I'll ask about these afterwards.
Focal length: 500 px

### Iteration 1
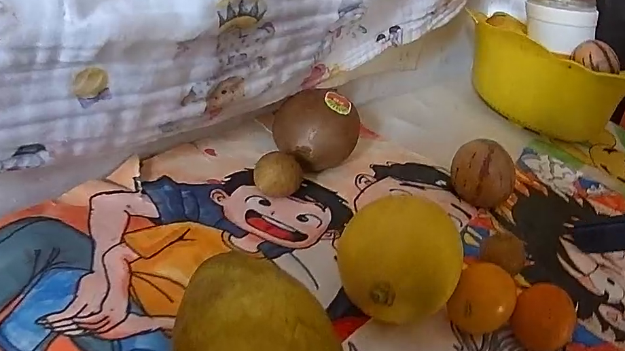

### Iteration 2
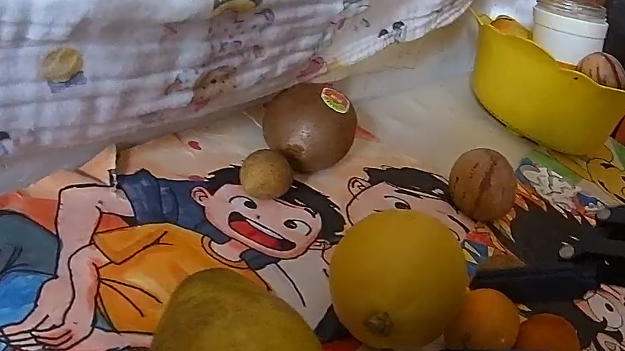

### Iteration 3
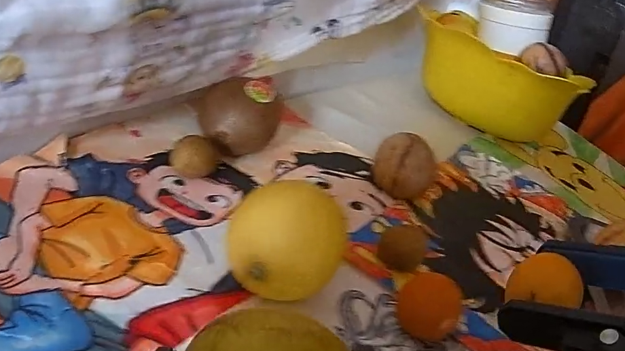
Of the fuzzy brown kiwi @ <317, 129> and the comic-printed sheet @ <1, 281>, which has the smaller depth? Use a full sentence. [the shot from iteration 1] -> Between the fuzzy brown kiwi @ <317, 129> and the comic-printed sheet @ <1, 281>, the one more in the foreground is the comic-printed sheet.
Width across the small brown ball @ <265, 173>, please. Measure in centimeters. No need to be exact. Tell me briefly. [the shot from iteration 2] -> Measured across, the small brown ball @ <265, 173> comes to 3 centimeters.
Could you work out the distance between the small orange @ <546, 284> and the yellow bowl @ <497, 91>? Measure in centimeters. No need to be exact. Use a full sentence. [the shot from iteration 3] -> The segment joining the small orange @ <546, 284> and the yellow bowl @ <497, 91> has a length of 34 centimeters.
